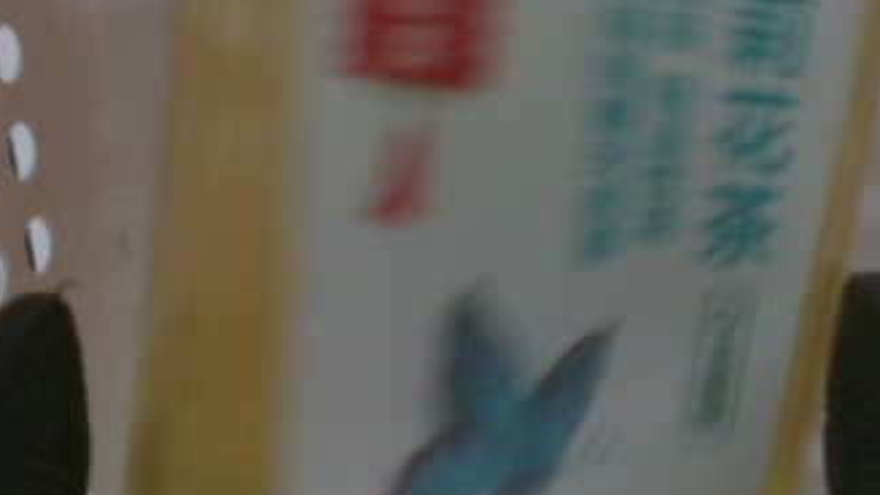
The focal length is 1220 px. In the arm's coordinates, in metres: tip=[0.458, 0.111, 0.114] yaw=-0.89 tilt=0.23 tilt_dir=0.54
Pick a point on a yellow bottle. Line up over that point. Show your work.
Yellow bottle: at (534, 95)
Where the gripper would land: (451, 377)
Error right in the image ≈ 0.008 m
Error up in the image ≈ 0.028 m
Image right, in the arm's axes = (cos(yaw), sin(yaw)) = (cos(-0.89), sin(-0.89)) = (0.629, -0.777)
Image up, in the arm's axes = (-sin(yaw), cos(yaw)) = (0.777, 0.629)
Move = error right × image right + error up × image up = 0.008 × (0.629, -0.777) + 0.028 × (0.777, 0.629) = (0.027, 0.011) m
Goal = tip + move = (0.458, 0.111) + (0.027, 0.011) = (0.485, 0.122) m
Length of the move = √(0.027² + 0.011²) = 0.029 m
Lined up before the move (within 0.02 m)? 0.029 ≥ 0.02, so no
